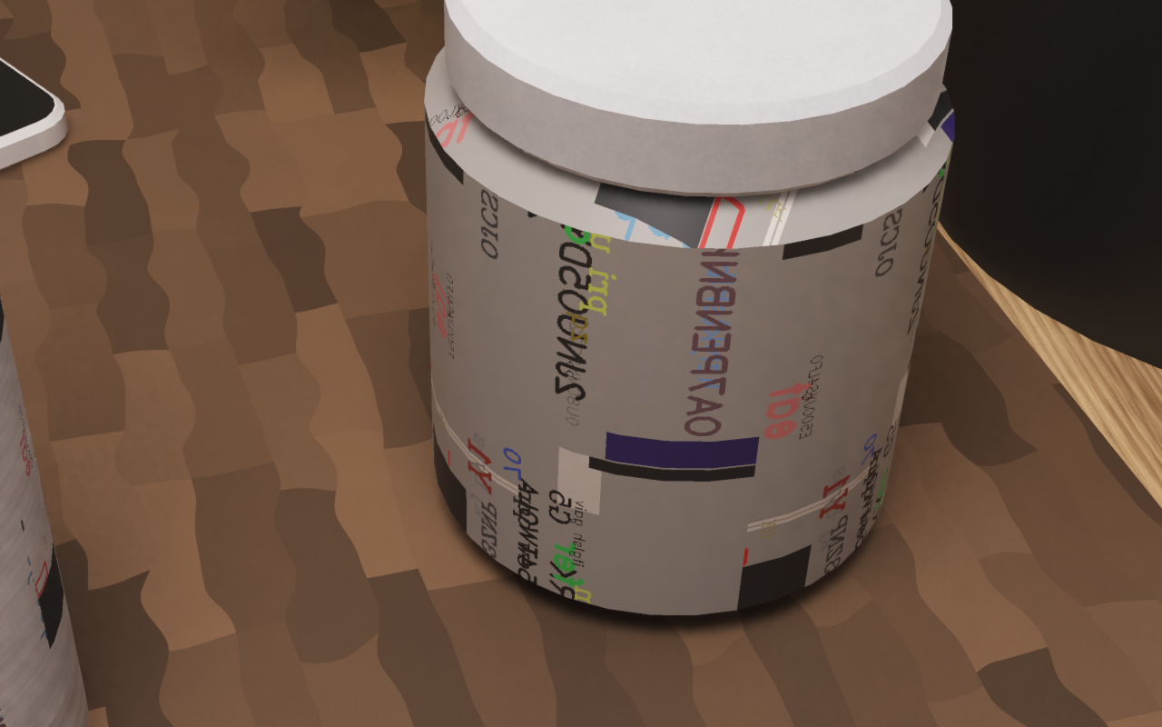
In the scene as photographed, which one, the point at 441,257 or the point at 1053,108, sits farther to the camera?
the point at 1053,108

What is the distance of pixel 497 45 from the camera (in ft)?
0.82

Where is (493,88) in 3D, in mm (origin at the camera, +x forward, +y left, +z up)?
(251, 12, 39)

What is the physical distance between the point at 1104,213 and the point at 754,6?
0.395ft

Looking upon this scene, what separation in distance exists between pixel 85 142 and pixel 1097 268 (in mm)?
227

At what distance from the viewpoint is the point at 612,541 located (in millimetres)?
285

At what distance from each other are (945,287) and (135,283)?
0.559ft

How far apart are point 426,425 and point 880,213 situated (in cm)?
11.5

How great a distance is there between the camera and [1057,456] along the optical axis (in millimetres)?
337

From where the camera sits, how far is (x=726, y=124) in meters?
0.24

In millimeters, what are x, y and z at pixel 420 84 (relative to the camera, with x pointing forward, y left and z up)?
(436, 39, 69)

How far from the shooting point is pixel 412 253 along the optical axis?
1.250 feet

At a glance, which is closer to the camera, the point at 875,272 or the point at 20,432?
the point at 20,432

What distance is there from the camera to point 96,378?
0.34 m

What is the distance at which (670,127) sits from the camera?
0.24 metres

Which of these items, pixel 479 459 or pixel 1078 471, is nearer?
pixel 479 459

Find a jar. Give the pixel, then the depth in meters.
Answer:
(678,283), 0.251 meters

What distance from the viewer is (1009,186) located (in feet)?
1.21
